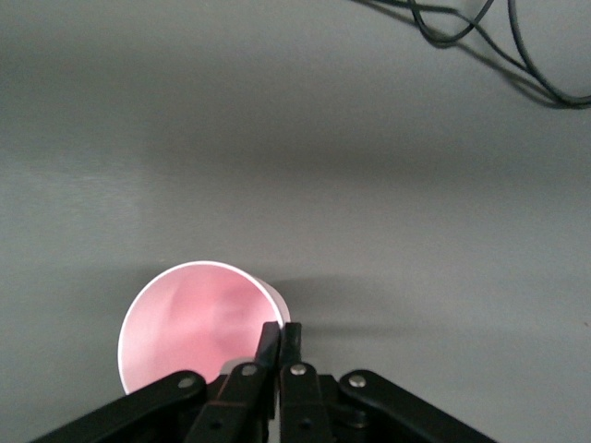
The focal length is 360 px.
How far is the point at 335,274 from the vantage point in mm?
264

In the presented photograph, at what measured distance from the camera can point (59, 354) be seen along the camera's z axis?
0.262m

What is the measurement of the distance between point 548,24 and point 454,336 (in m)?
0.245

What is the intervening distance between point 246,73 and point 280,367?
0.705 feet

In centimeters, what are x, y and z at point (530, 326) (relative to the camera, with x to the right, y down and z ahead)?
(17.4, 7.7, 26.5)

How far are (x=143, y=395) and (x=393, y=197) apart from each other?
0.209 meters

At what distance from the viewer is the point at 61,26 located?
0.263m

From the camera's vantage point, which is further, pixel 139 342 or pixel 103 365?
pixel 103 365

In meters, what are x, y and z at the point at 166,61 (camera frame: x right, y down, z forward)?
(-0.098, -0.120, 0.264)

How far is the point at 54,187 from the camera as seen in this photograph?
0.263 meters

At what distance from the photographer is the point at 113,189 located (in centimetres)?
26.3

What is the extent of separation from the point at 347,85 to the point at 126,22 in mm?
172

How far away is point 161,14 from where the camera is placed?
0.866ft

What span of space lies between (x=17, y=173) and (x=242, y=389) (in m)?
0.260

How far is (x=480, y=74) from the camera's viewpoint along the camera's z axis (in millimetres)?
266

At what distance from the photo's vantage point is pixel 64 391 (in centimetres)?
26.2

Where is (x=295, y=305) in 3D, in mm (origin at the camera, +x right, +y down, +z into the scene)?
(-2, 61, 264)

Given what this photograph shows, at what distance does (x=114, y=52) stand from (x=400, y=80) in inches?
8.44

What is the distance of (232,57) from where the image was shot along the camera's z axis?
26.4 cm

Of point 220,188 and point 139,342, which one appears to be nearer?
point 139,342
